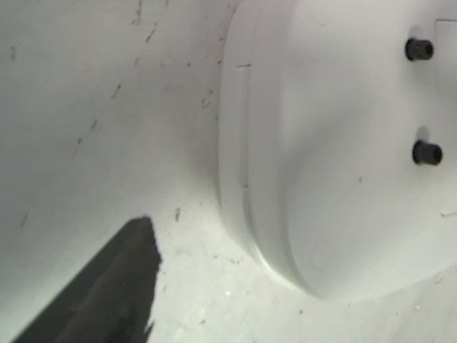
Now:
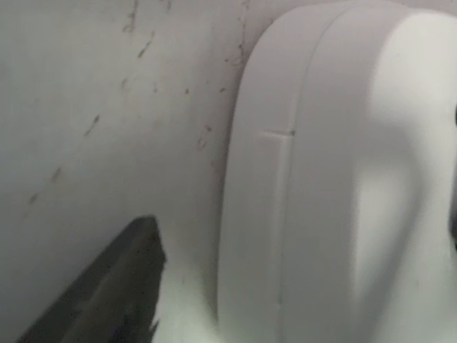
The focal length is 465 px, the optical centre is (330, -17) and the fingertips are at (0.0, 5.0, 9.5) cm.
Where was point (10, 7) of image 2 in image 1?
[50, 15]
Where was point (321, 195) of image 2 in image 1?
[263, 109]
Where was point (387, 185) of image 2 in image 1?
[314, 101]
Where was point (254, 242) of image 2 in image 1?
[233, 155]
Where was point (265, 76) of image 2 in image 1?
[234, 36]
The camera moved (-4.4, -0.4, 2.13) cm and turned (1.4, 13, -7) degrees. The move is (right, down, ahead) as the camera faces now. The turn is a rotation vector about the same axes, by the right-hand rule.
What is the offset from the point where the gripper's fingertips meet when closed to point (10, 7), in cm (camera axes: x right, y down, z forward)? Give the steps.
Match in image 1: (50, 15)
Lens distortion: small
Corrected for the turn = (50, 15) rotated by (-1.4, -13, 7) degrees = (-123, -15)
Shift in x = -123 - 10 = -133 px
Pixels from centre = -123 - 330 = -453 px
Depth = (focal length * move right - pixels from centre * move ahead) / shift = (465 * (-4.4) - (-453) * 2.13) / (-133) = (-2046 - (-964.89)) / (-133) = -1081.11 / (-133) = 8.1 cm
Right of the camera = (x - centre x) * depth / focal length = (10 - 330) * 8.1 / 465 = -5.6 cm
Down from the camera = (y - centre y) * depth / focal length = (7 - (-17)) * 8.1 / 465 = 0.4 cm
From the fingertips = (right, down, depth) - fingertips = (-5.6, 0.4, 8.1) - (0.0, 5.0, 9.5) = (-5.6, -4.6, -1.4) cm
Is that point where the fingertips would close? no
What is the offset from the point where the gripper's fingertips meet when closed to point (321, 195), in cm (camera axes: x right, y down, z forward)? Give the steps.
Match in image 1: (263, 109)
Lens distortion: small
Corrected for the turn = (263, 109) rotated by (-1.4, -13, 7) degrees = (132, 113)
Shift in x = 132 - 321 = -189 px
Pixels from centre = 132 - 330 = -198 px
Depth = (focal length * move right - pixels from centre * move ahead) / shift = (465 * (-4.4) - (-198) * 2.13) / (-189) = (-2046 - (-421.74)) / (-189) = -1624.26 / (-189) = 8.6 cm
Right of the camera ≈ -0.2 cm
Down from the camera ≈ 3.7 cm
From the fingertips = (right, down, depth) - fingertips = (-0.2, 3.7, 8.6) - (0.0, 5.0, 9.5) = (-0.2, -1.3, -0.9) cm
Is that point where the fingertips would close? maybe
